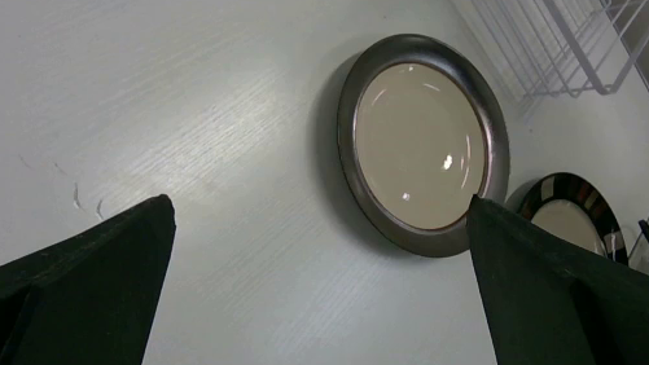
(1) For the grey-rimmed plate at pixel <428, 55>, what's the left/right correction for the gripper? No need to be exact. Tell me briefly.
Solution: Probably 0.10 metres right.
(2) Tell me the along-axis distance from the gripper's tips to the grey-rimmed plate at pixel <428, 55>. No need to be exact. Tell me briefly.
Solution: That'd be 0.33 metres.
